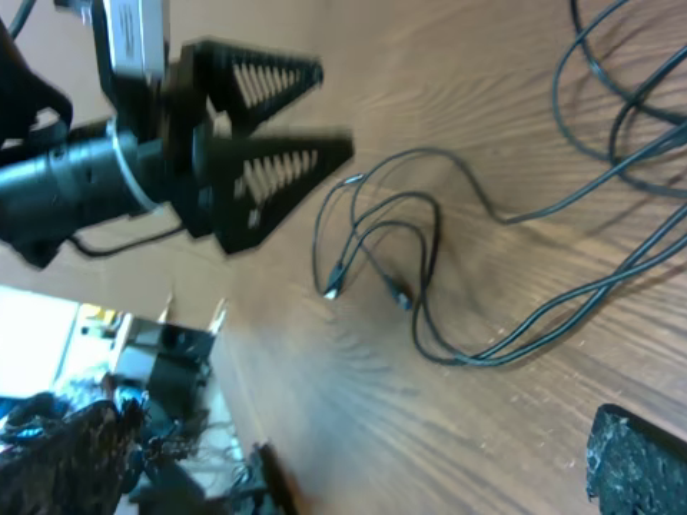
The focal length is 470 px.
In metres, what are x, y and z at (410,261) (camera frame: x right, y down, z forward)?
(0.066, 0.004, 0.458)

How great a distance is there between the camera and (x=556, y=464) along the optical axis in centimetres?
27.0

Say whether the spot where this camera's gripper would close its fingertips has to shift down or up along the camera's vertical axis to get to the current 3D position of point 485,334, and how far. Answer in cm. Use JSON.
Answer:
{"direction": "down", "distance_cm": 2.3}

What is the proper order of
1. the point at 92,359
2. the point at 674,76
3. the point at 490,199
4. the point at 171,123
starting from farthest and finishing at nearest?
the point at 92,359
the point at 490,199
the point at 674,76
the point at 171,123

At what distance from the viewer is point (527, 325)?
30.7cm

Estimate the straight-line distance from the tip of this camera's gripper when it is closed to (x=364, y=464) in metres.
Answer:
0.372

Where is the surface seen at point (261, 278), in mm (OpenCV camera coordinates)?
(-146, 37, 843)

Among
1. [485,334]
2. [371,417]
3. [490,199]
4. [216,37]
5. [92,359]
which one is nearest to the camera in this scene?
[485,334]

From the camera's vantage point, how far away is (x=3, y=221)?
0.844 feet

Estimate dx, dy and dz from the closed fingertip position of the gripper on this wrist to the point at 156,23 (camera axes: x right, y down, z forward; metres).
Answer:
(-0.085, -0.136, 0.109)

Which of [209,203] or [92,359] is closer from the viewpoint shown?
[209,203]

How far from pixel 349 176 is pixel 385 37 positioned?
8.33 inches

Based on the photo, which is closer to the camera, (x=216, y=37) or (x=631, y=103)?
(x=631, y=103)

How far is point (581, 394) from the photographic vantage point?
0.269 meters

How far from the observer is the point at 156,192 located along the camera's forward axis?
258 mm

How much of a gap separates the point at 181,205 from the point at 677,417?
273mm

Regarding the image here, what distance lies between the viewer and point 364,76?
0.687 metres

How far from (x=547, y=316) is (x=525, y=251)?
0.054 meters

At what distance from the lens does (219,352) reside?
0.936 meters

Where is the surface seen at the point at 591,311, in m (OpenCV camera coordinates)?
(0.152, 0.033, 0.277)

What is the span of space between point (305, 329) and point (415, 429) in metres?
0.267

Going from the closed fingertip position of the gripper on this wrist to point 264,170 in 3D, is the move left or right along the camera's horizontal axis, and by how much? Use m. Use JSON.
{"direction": "left", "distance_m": 0.043}

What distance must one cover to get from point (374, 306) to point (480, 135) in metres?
0.202

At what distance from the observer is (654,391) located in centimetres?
23.5

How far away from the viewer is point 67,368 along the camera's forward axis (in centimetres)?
344.4

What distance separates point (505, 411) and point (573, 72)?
0.834 feet

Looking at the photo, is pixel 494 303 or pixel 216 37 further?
pixel 216 37
